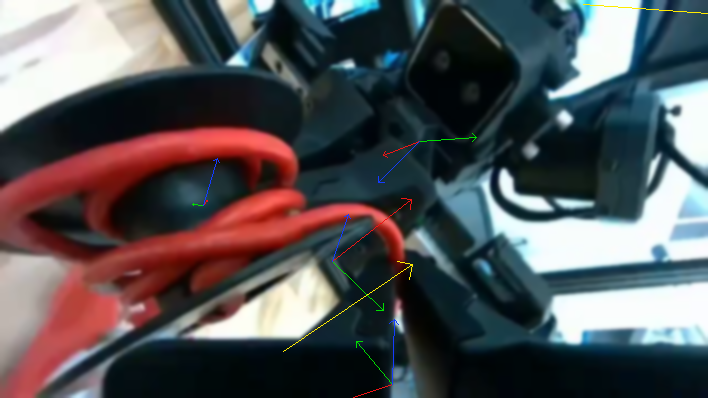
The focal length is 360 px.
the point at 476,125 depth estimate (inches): 5.7
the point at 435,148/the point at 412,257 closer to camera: point at 412,257
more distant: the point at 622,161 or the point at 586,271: point at 586,271
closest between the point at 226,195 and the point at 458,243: point at 226,195
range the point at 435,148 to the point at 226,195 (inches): 3.8
